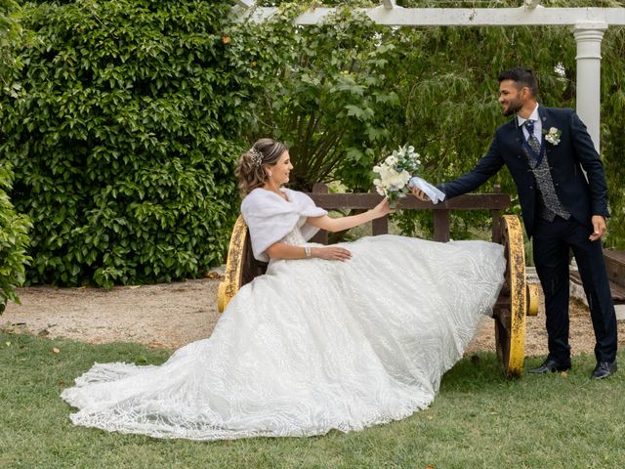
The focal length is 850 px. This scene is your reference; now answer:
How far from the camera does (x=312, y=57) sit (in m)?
8.40

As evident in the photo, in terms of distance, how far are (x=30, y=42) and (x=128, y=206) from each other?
2340 mm

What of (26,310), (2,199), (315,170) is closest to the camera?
(2,199)

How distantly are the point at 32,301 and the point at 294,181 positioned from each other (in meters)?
3.40

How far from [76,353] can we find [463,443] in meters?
2.75

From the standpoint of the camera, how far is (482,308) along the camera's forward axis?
4.39 metres

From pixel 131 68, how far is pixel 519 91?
4.27 metres

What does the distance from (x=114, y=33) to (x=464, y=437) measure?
5379mm

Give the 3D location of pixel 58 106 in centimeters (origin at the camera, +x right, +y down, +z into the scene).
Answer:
(-229, -115, 764)

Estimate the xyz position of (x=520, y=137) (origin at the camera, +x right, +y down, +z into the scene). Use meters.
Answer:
(1.14, -0.53, 4.62)

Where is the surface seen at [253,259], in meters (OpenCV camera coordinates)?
(-0.34, 0.14, 4.86)

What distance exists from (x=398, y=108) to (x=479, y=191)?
3.99ft

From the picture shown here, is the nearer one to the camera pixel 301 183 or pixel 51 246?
pixel 51 246

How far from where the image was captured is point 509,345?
4414mm

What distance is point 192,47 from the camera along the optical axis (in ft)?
25.7

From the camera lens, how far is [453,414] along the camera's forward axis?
3.91 metres

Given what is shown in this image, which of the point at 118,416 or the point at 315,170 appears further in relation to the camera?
the point at 315,170

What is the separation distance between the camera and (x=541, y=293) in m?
7.50

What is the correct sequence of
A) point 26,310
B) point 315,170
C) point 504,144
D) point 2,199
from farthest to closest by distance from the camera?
point 315,170
point 26,310
point 2,199
point 504,144

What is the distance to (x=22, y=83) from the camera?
25.2ft

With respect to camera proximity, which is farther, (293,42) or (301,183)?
(301,183)

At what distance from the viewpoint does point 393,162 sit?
449 cm

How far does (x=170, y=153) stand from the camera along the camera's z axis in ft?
26.3
